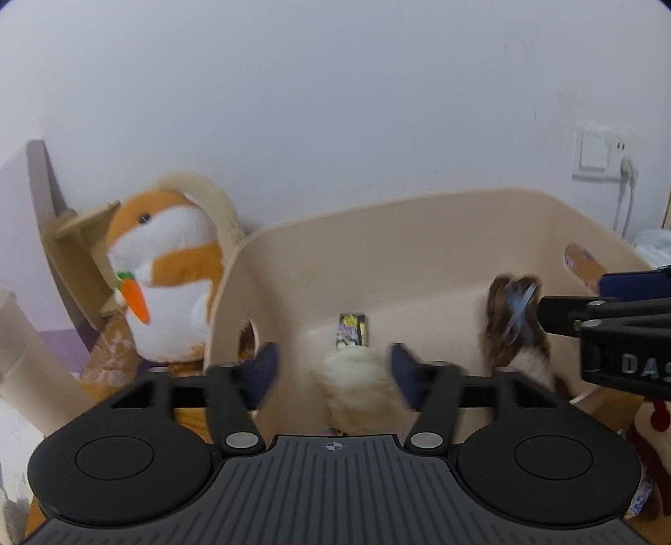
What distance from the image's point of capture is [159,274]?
228mm

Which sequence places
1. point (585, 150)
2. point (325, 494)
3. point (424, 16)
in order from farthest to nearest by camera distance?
point (585, 150) → point (424, 16) → point (325, 494)

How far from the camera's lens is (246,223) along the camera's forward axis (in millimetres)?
399

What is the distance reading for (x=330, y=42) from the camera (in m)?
0.274

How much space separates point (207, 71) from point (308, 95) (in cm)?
12.3

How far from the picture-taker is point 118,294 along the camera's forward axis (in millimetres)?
236

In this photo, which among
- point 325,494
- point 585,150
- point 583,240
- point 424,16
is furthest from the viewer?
point 585,150

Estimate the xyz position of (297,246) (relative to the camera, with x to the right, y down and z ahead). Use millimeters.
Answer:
(-31, -24, 262)

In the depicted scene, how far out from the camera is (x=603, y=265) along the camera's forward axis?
0.193 m

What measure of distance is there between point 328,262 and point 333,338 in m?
0.076

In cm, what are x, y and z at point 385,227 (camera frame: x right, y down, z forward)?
(4.5, -4.1, 26.8)

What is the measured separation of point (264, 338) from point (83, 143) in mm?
382

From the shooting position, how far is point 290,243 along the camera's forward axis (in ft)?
0.850

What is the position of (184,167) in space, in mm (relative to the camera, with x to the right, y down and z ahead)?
(-188, -136, 347)

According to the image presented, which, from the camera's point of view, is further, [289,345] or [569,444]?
[289,345]

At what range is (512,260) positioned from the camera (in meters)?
0.297

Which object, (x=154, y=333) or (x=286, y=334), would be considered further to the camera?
(x=286, y=334)

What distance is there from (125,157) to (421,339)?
422mm

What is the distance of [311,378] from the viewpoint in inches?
10.61

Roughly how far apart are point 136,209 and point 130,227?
0.020m

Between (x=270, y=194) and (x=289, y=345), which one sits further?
(x=270, y=194)

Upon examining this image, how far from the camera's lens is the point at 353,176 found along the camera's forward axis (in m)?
0.370

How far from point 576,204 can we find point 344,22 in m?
0.439
